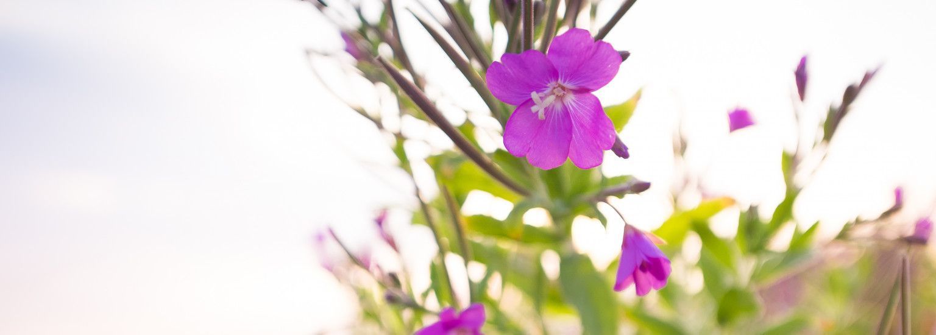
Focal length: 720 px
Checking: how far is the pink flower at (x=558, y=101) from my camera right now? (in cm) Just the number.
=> 14.1
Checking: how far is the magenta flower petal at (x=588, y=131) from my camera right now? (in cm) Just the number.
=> 13.5
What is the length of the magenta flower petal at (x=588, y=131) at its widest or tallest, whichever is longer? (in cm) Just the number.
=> 1.4
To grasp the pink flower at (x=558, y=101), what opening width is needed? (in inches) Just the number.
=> 1.0
